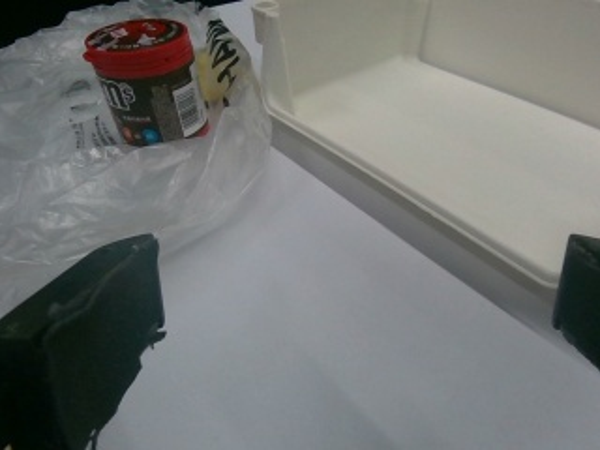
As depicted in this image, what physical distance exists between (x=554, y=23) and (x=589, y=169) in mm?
119

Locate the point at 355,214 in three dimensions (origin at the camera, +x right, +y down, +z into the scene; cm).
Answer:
(3.4, -0.6, 24.4)

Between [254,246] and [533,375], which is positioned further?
[254,246]

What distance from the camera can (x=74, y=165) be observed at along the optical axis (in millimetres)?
238

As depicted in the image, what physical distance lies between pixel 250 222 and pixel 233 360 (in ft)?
0.286

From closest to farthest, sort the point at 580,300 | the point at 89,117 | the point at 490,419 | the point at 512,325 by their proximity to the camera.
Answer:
the point at 580,300 < the point at 490,419 < the point at 512,325 < the point at 89,117

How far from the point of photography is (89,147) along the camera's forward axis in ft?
0.999

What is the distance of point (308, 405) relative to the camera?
0.167m

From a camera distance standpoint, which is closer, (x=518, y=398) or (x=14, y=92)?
(x=518, y=398)

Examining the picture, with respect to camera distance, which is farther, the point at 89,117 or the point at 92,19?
the point at 92,19

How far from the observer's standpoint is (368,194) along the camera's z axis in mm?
241

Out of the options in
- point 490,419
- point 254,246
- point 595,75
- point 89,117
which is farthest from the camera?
point 89,117

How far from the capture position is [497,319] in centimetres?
18.9

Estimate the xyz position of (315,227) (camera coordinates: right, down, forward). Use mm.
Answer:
(10, 2, 238)

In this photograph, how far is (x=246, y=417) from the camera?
165mm

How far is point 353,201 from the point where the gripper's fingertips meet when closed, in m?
0.141

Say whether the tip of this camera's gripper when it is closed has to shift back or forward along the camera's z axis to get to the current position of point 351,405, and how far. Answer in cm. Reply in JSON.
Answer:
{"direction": "forward", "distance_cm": 5.4}

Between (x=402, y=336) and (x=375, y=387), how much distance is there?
0.028m

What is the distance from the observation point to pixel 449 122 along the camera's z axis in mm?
313

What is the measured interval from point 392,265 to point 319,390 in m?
0.078

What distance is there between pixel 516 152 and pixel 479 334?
0.157 metres

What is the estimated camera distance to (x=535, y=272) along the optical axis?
179 mm

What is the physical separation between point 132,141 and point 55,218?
0.350 feet

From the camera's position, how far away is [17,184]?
0.224 m

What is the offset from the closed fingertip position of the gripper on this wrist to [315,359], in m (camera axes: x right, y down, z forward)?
(-0.008, 0.053, 0.069)

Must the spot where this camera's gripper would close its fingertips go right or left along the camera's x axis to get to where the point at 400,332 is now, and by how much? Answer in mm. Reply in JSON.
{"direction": "right", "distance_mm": 32}

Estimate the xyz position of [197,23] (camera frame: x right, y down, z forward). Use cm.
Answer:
(-9.5, -18.8, 38.3)
